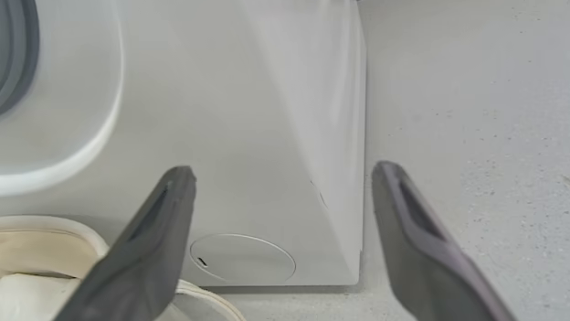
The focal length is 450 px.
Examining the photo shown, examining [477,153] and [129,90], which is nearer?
[129,90]

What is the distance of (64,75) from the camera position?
1.092ft

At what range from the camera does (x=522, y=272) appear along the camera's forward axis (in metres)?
0.480

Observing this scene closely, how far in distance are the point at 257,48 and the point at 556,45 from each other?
0.617 meters

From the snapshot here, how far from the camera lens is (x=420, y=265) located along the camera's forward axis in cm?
7.9

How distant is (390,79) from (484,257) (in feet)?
1.141

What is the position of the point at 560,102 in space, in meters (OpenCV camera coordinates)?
(0.378, -0.078, 0.609)

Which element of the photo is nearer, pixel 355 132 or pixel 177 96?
pixel 177 96

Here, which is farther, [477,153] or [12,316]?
[477,153]

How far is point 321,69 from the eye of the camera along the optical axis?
41.1cm

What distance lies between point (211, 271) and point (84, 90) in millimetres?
253

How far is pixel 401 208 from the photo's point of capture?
0.090 m

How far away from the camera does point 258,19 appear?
26.0 cm

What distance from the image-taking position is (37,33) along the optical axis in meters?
0.306

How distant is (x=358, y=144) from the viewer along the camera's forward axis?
0.574 metres

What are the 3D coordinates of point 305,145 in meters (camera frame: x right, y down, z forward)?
(0.015, -0.011, 0.337)

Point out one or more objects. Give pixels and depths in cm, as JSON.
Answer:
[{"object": "washing machine", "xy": [211, 62], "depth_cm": 27.9}, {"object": "basket", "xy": [2, 224], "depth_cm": 47.2}]

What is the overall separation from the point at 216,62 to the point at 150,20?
4.7 centimetres
